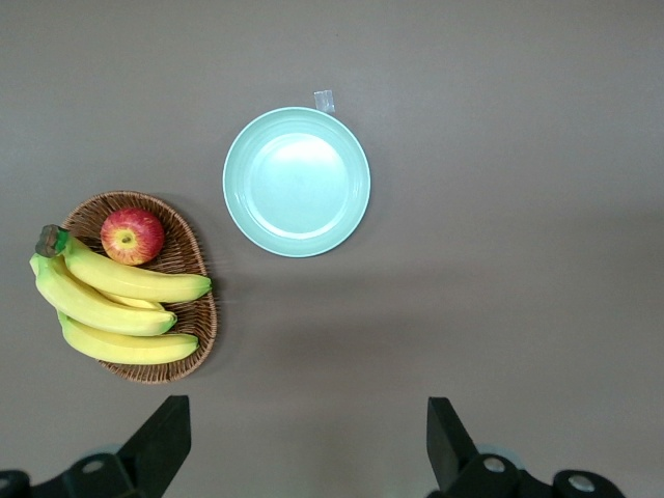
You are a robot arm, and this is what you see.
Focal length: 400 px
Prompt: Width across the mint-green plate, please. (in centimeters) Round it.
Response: In reality, the mint-green plate is 20 centimeters wide.

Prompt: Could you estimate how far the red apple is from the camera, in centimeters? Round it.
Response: The estimated depth of the red apple from the camera is 51 centimeters.

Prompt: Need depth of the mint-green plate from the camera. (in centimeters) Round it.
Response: The mint-green plate has a depth from the camera of 55 centimeters.

